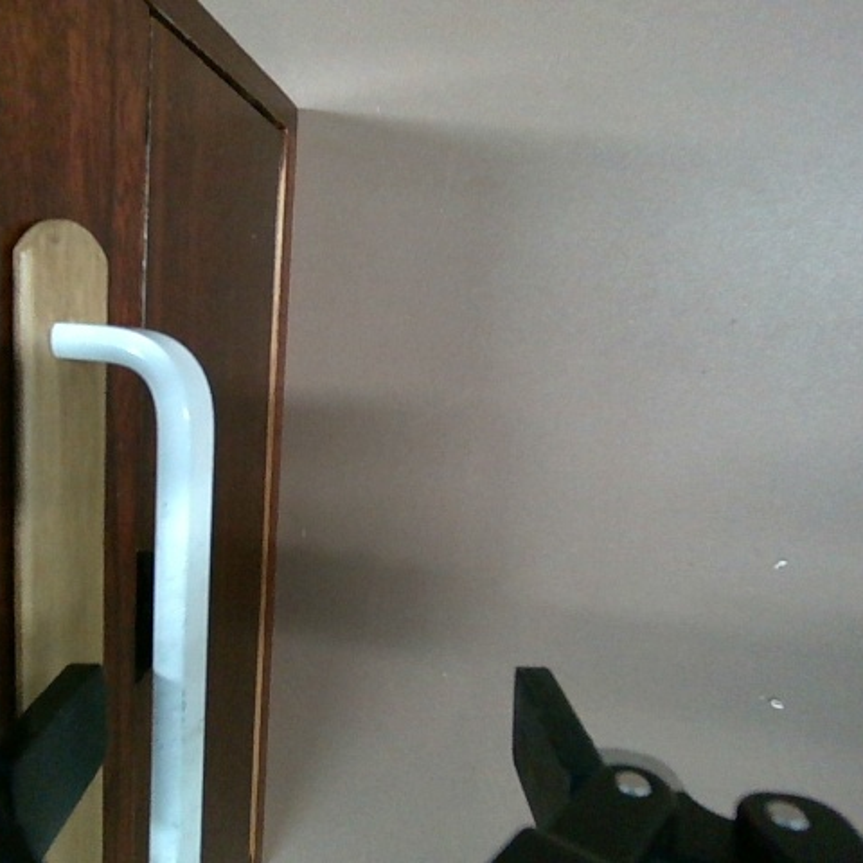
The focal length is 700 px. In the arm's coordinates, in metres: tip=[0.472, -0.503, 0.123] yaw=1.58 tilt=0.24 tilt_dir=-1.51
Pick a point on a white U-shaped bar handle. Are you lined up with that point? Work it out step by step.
White U-shaped bar handle: pixel (157, 358)
Spot straight below the gripper: (404, 554)
Gap right in the image ≈ -0.021 m
Gap up in the image ≈ 0.081 m
Image right, in the arm's axes = (cos(yaw), sin(yaw)) = (cos(1.58), sin(1.58)) = (-0.009, 1.000)
Image up, in the arm's axes = (-sin(yaw), cos(yaw)) = (-1.000, -0.009)
Move = gap right * image right + gap up * image up = -0.021 * (-0.009, 1.000) + 0.081 * (-1.000, -0.009) = (-0.081, -0.022) m
Goal = tip + move = (0.472, -0.503) + (-0.081, -0.022) = (0.391, -0.525) m
Distance to move = sqrt((-0.081)^2 + (-0.022)^2) = 0.084 m
Lined up (within 0.02 m)? 0.084 >= 0.02, so no
